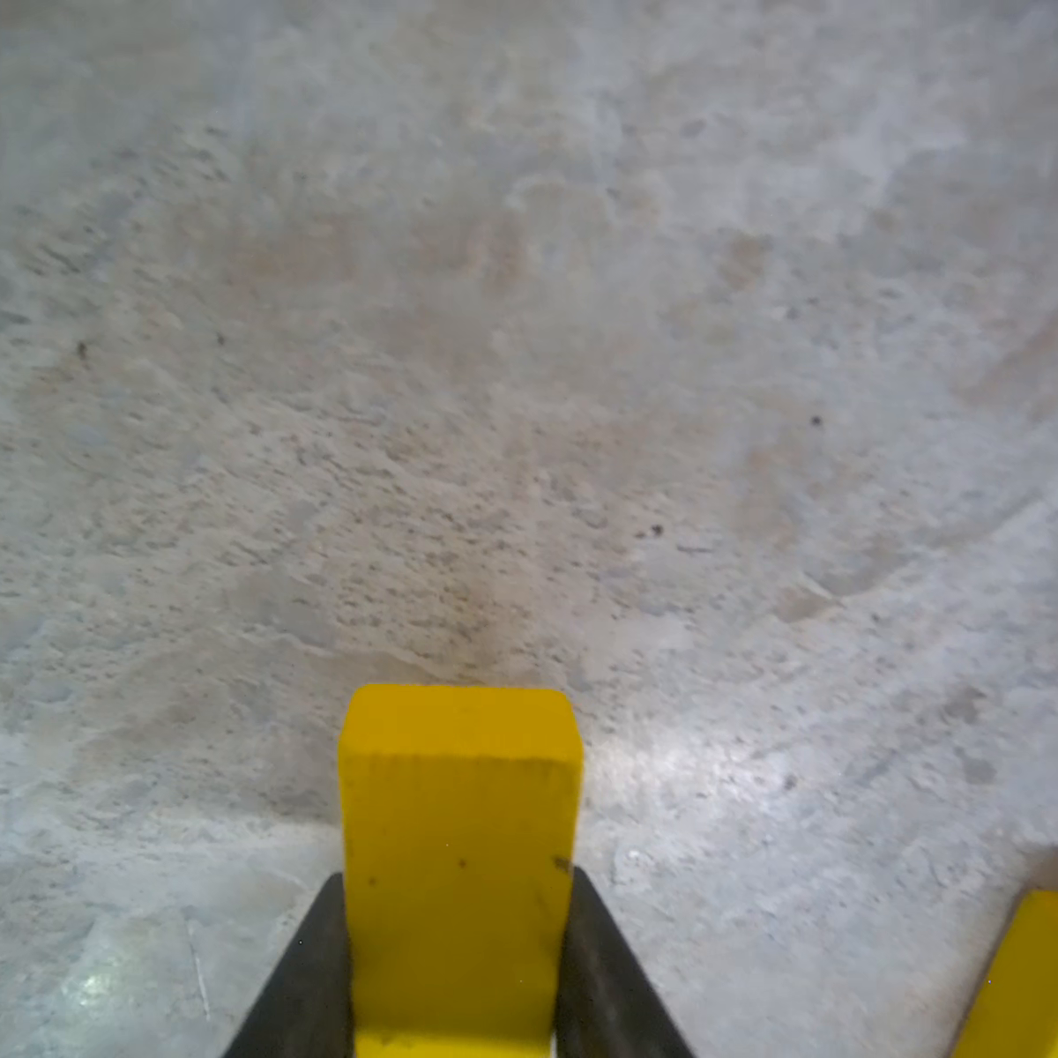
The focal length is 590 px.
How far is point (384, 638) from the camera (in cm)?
9.5
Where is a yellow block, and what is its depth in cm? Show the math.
Pixel: (460, 762)
Opposite edges: (345, 871), (569, 871)
Size in the image = 569 - 345 = 224 px
Real size ~ 2.8 cm
Depth = focal length * real size / size in the image = 590 * 2.8 / 224 = 7.4 cm
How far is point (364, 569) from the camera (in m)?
0.092
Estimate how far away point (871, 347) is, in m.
0.082
